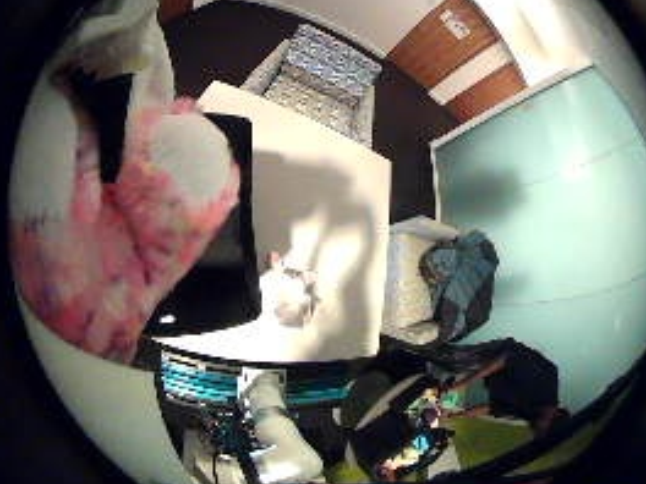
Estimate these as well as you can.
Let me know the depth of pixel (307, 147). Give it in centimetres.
58.1 centimetres

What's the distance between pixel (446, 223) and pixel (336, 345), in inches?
87.3 inches

